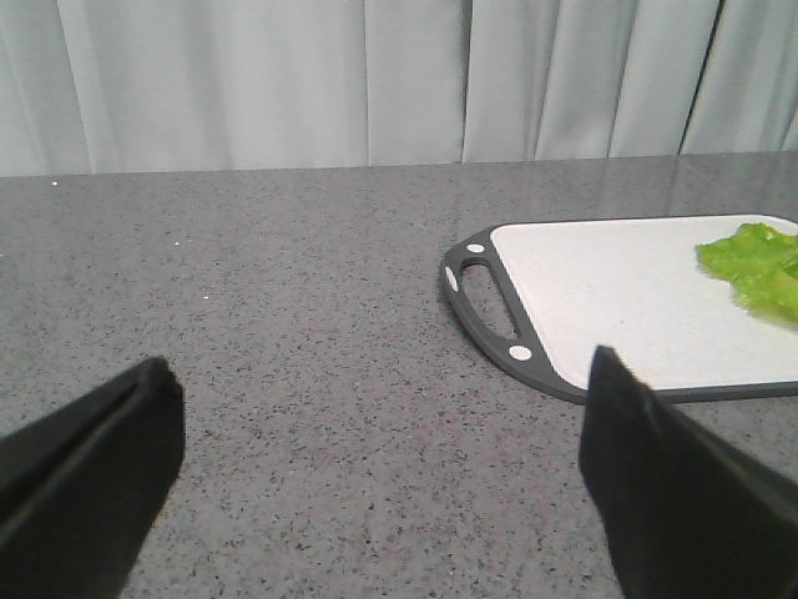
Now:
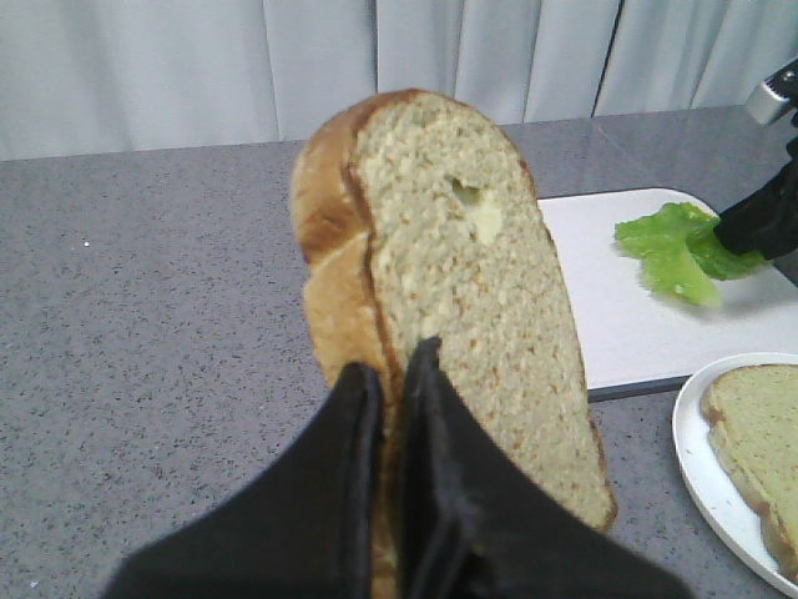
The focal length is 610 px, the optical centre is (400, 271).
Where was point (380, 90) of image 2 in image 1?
[469, 119]
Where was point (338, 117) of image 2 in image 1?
moved
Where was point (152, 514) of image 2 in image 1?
[251, 469]
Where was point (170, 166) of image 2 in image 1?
[266, 182]
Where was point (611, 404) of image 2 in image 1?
[726, 405]
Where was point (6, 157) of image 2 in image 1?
[118, 170]
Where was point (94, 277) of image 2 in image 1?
[196, 267]
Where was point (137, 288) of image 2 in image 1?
[237, 278]
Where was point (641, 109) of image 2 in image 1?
[729, 149]
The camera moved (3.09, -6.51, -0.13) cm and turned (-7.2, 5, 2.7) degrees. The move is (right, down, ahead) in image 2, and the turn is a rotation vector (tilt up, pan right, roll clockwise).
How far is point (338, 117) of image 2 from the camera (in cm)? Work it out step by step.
Same point in image 1: it moved, so can't triangulate
Estimated depth: about 14.0 cm
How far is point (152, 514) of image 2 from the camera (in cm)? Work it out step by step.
Same point in image 1: (251, 469)
Lens distortion: small
Corrected for the turn = (251, 469) rotated by (7.2, -5, -2.7) degrees = (207, 399)
Disparity in y = 399 - 514 = -115 px
Pixels from centre = 399 - 271 = 128 px
Depth = (focal length * move down - pixels from centre * move ahead) / disparity = (610 * (-6.51) - 128 * (-0.13)) / (-115) = (-3971.1 - (-16.64)) / (-115) = -3954.46 / (-115) = 34.4 cm
